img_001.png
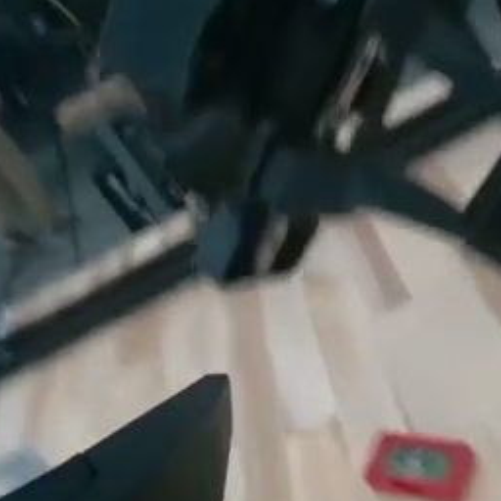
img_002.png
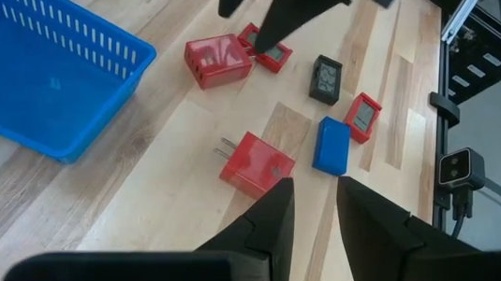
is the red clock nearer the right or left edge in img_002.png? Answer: right
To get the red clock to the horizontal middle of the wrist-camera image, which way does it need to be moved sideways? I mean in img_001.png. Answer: left
